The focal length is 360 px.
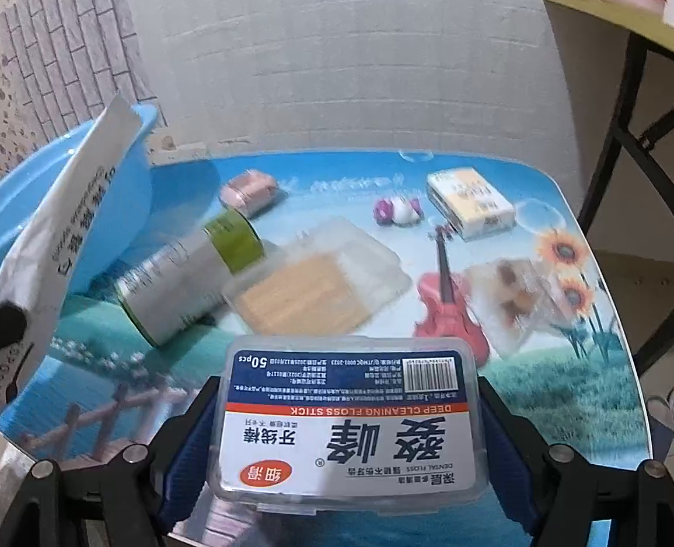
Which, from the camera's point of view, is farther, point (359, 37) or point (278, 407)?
point (359, 37)

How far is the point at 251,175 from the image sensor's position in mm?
294

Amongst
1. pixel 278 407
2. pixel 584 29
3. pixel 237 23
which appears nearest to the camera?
pixel 278 407

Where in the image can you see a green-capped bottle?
[183, 281]

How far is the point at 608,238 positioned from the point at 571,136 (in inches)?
14.42

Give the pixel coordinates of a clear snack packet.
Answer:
[510, 293]

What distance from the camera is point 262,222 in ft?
0.95

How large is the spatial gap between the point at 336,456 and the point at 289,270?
0.486ft

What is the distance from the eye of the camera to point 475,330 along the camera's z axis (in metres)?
0.20

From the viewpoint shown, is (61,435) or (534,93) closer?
(61,435)

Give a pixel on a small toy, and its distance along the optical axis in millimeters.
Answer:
(399, 211), 259 millimeters

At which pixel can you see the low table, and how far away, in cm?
[551, 374], 16.9 cm

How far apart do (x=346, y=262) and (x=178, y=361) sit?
0.13 metres

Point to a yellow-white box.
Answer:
[469,202]

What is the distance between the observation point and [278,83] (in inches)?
28.08

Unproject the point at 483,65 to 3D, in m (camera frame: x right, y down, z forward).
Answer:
(0.292, -0.424, 0.590)

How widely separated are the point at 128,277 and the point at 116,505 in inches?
6.63

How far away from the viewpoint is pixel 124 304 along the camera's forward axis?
180 mm

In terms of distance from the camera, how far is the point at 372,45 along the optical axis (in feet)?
2.02

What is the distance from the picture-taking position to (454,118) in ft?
2.28

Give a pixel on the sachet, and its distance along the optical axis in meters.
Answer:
(55,258), 0.121 meters

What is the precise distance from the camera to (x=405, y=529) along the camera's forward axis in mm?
126

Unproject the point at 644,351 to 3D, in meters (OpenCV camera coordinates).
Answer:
(0.480, 0.119, 0.394)
